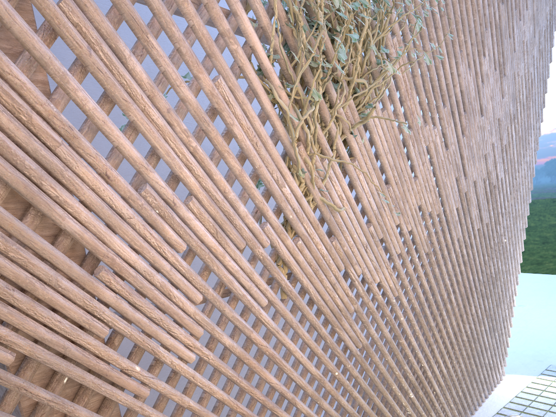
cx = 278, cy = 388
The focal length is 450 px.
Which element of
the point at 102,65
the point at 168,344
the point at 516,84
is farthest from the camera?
the point at 516,84

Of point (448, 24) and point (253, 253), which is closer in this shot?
point (253, 253)

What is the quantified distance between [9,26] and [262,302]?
0.91 meters

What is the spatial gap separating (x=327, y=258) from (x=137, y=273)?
0.88m

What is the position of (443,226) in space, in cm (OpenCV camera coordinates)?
(100, -98, 269)

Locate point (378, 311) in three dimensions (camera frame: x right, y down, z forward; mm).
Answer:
(531, -405, 2356)

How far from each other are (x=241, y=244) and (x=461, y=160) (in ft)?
6.78

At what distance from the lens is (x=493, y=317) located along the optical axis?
4.06 metres

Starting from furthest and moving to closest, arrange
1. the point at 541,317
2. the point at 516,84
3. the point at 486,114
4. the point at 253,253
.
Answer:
the point at 541,317 > the point at 516,84 > the point at 486,114 > the point at 253,253

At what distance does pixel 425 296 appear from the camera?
2.82 meters

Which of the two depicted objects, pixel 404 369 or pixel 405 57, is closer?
pixel 405 57

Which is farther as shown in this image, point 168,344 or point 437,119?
point 437,119

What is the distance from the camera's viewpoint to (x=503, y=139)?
10.6 feet

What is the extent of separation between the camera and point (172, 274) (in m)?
1.21

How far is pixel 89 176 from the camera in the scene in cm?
98

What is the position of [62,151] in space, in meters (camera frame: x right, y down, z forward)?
(-0.45, -0.49, 0.93)

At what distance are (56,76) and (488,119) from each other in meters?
2.97

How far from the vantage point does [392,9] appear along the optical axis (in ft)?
5.34

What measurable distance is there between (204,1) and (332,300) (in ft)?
3.43

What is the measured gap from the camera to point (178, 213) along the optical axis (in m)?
1.19

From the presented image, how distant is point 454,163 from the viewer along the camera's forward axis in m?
2.60

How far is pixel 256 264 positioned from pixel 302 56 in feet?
2.18

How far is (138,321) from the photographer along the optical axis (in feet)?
3.79
